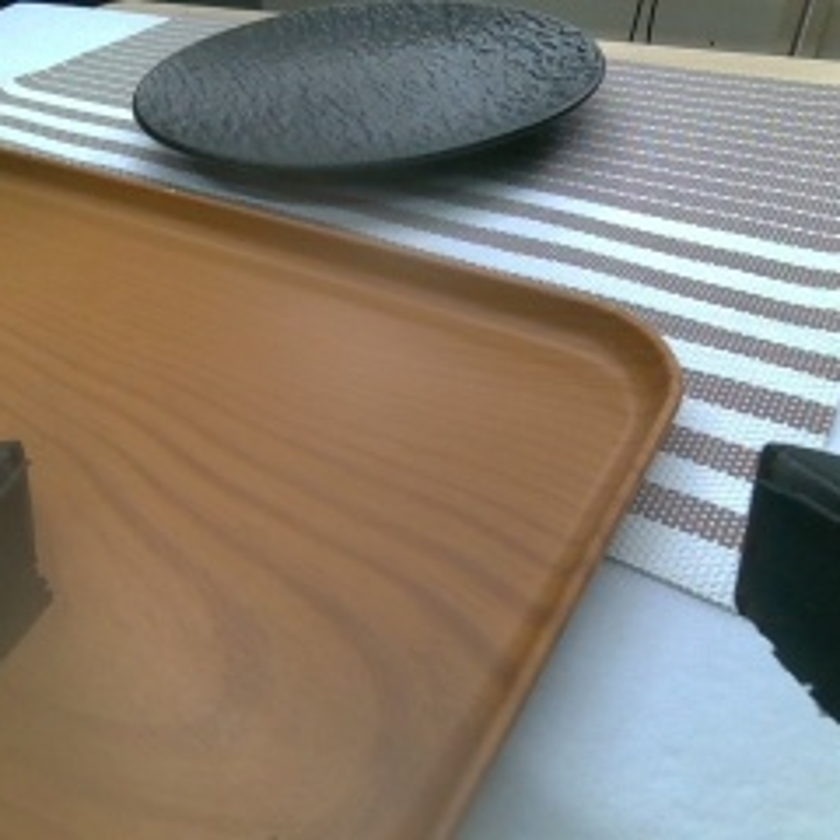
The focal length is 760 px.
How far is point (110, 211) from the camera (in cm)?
29.8
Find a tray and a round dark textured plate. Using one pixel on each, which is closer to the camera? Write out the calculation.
Tray: at (337, 428), depth ≈ 19.6 cm
Round dark textured plate: at (362, 85), depth ≈ 35.7 cm
Comparison: 19.6 < 35.7
Closer: tray
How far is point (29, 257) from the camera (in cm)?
27.8
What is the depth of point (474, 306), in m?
0.225
